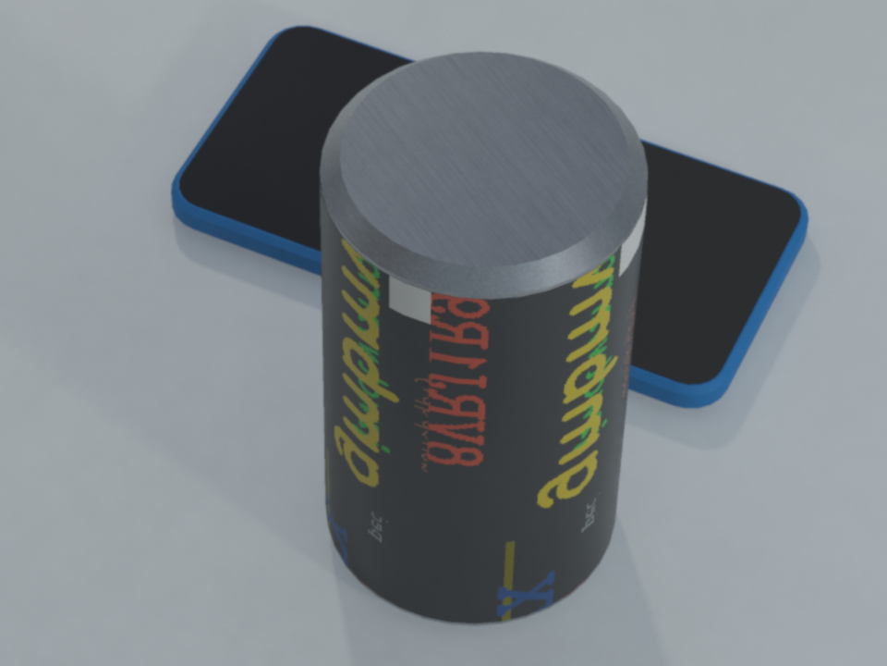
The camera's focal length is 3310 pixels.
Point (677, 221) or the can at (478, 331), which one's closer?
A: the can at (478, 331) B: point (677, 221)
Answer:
A
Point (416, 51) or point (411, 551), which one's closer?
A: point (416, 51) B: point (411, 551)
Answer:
B
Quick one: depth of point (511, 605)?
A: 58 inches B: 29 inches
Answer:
B
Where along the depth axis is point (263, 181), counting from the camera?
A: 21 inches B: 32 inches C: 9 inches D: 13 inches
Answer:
B
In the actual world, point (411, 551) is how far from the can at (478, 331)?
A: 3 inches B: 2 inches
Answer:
A
